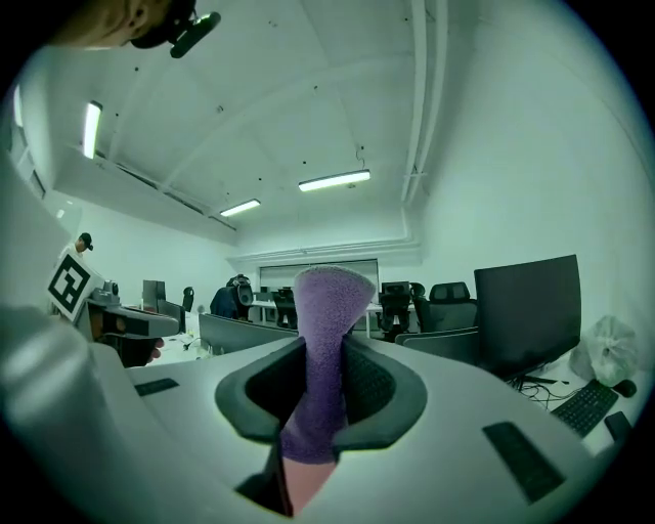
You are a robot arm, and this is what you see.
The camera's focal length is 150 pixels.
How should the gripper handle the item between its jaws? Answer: Hold it gently but securely, without crushing it
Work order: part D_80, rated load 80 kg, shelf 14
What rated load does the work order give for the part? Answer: The work order gives a rated load of 80 kg.
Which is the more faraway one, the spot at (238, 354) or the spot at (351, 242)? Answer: the spot at (351, 242)
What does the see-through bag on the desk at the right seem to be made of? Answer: Thin plastic
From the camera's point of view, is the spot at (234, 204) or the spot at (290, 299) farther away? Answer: the spot at (234, 204)
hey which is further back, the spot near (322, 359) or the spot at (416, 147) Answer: the spot at (416, 147)
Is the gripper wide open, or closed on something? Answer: Closed on something
